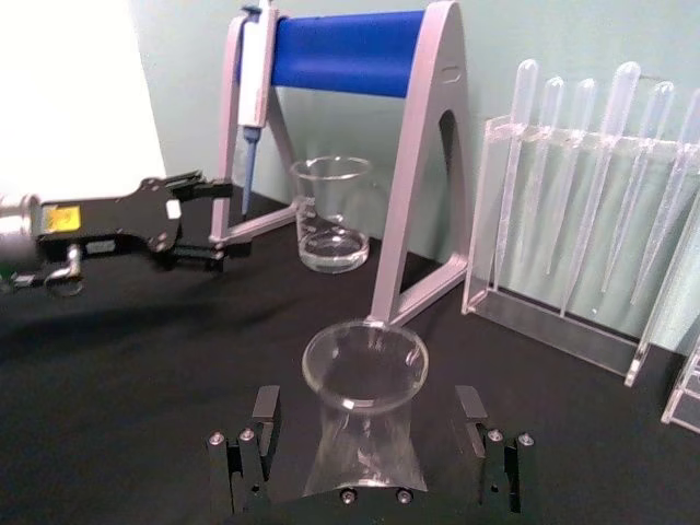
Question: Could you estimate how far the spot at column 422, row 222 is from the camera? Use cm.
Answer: 52.3 cm

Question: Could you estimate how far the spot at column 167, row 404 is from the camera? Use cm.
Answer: 33.0 cm

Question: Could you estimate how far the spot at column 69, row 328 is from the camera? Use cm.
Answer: 41.9 cm

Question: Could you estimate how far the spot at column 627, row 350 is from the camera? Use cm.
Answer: 36.5 cm

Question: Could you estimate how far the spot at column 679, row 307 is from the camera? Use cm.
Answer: 35.9 cm

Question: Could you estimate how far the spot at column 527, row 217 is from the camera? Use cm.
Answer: 42.1 cm

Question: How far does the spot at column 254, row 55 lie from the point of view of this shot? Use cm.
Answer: 44.3 cm

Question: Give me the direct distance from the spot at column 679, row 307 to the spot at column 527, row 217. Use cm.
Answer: 14.6 cm

